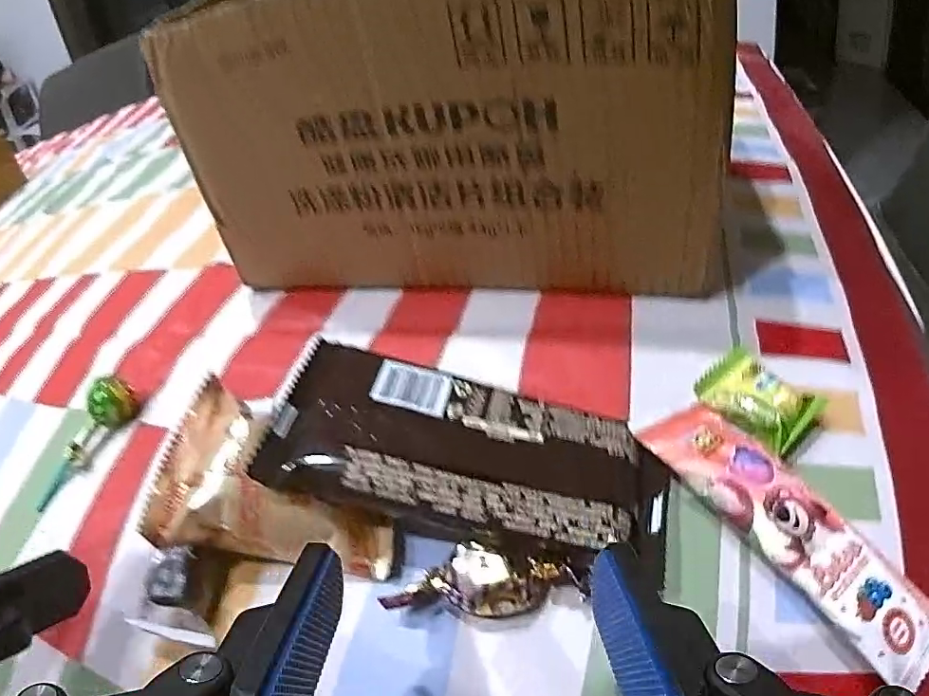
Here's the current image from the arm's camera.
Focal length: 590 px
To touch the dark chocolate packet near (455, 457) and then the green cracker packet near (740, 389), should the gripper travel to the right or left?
right

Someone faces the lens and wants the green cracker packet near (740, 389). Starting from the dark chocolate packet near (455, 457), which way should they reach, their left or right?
left

